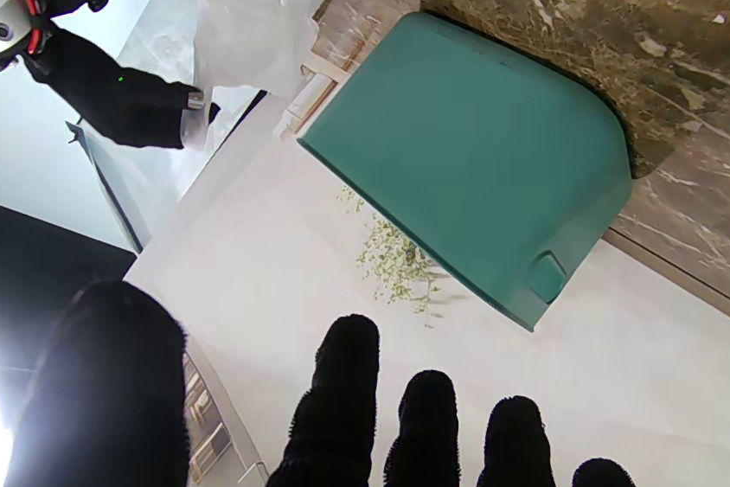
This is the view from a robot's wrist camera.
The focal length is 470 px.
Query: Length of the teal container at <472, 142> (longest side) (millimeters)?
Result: 233 mm
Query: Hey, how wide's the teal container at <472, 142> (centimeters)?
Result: 14.0 cm
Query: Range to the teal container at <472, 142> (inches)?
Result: 12.5 in
